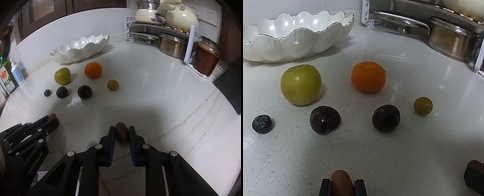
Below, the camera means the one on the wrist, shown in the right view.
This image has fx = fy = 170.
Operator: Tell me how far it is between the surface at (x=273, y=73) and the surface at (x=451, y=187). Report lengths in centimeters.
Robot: I get 29.4 centimeters.
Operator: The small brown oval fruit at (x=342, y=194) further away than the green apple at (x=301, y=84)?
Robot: No.
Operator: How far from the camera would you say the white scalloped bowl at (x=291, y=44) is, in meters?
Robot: Around 0.252 meters.
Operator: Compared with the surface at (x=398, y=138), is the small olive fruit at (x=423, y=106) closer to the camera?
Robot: No.
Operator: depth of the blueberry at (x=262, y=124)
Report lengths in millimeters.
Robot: I'd estimate 151 millimeters.
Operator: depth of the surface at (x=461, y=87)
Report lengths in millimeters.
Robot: The camera is 290 millimeters from the surface at (x=461, y=87).
